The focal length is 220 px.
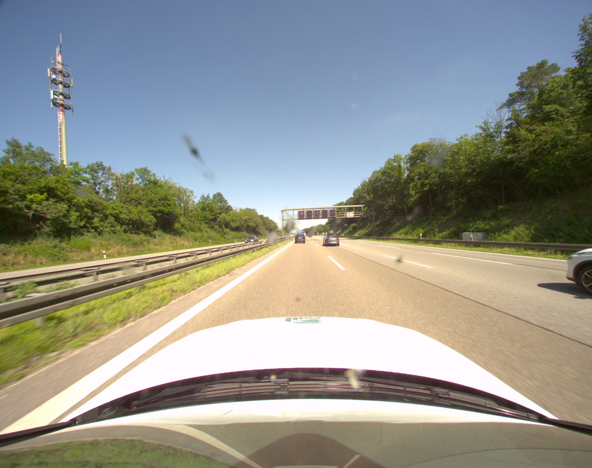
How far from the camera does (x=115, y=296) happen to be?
4.71 meters

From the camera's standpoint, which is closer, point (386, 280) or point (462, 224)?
point (386, 280)

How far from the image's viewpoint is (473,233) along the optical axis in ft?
75.0

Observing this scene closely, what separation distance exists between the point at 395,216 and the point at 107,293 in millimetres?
56253

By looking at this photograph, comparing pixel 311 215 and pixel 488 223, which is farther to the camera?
pixel 311 215

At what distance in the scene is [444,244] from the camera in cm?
2258

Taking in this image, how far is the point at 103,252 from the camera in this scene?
28478mm

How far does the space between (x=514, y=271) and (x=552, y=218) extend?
16.3 m

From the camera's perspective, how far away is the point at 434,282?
6.56 metres

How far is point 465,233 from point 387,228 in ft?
93.3

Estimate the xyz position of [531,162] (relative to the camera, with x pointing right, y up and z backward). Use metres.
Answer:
(22.71, 6.77, -21.75)

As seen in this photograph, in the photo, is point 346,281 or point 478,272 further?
point 478,272

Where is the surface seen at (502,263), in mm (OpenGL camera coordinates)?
(9201, -1362, -10053)

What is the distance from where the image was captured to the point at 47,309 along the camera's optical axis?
3193 millimetres

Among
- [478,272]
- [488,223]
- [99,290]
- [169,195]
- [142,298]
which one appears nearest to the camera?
[99,290]

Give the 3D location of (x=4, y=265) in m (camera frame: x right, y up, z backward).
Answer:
(-25.42, -2.76, -19.03)

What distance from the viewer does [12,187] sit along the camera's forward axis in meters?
22.6

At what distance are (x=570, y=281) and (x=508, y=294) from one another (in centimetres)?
306

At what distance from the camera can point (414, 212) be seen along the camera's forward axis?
4838cm

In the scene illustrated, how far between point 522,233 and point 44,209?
46084 mm

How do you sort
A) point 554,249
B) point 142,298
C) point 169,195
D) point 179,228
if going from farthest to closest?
point 179,228 → point 169,195 → point 554,249 → point 142,298

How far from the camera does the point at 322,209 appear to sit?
177 feet

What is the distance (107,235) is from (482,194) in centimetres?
5229
